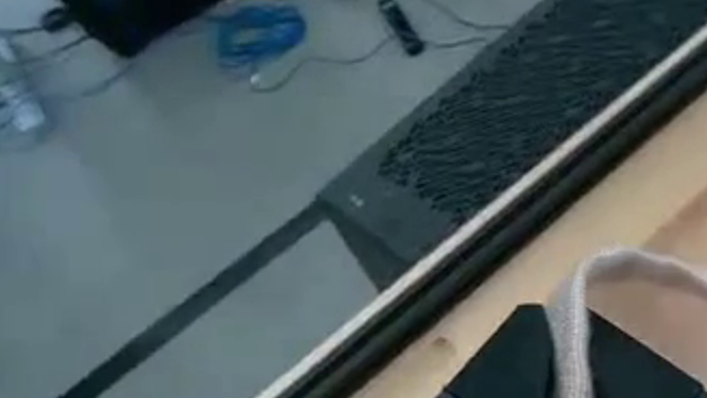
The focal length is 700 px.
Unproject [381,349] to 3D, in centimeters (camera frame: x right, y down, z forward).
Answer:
(1.8, 8.6, 40.5)

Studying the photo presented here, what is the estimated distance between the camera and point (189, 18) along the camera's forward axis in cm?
246.5

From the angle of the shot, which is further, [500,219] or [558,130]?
[558,130]

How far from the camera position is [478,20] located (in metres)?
1.907

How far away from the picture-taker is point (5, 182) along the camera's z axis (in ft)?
7.321

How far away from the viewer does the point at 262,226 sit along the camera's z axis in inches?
67.59

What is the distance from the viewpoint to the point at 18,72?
258.6 cm

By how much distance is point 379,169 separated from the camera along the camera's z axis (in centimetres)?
82.6

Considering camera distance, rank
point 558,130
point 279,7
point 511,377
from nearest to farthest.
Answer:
point 511,377 → point 558,130 → point 279,7

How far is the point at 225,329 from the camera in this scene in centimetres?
155.4

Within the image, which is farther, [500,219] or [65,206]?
[65,206]

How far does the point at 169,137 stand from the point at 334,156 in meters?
0.555

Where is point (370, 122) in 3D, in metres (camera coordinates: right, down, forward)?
(0.052, -0.194, 1.804)

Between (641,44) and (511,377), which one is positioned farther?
(641,44)

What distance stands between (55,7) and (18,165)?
2.595 ft

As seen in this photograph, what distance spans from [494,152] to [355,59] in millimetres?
1272

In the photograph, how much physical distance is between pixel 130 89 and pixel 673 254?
7.029 feet

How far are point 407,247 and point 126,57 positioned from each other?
6.387 ft

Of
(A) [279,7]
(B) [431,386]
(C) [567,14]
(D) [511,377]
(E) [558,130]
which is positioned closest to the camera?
(D) [511,377]

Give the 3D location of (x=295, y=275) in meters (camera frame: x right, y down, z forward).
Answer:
(-0.118, 0.168, 1.576)

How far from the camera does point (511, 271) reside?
1.352ft

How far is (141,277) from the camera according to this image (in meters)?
1.760

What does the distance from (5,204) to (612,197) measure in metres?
2.065
